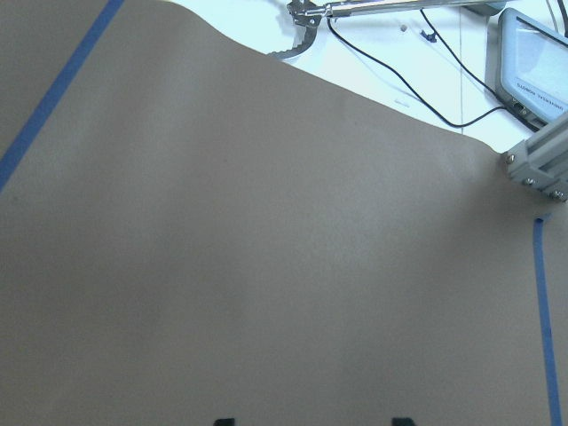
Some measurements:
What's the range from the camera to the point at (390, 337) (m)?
0.277m.
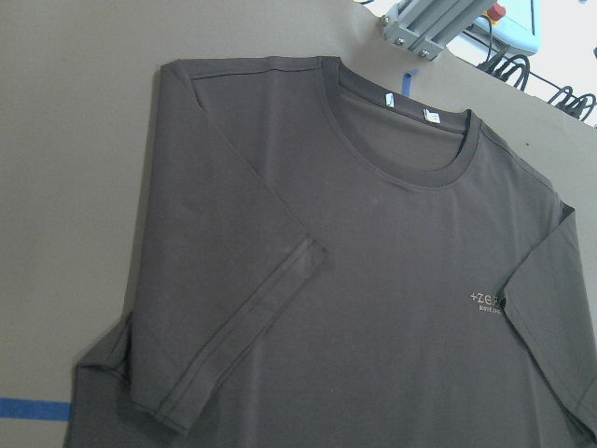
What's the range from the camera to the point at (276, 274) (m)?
0.329m.
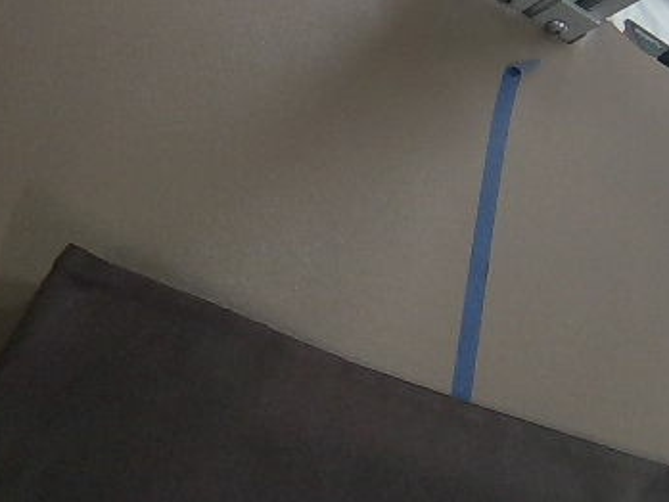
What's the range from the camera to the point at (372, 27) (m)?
0.380m.
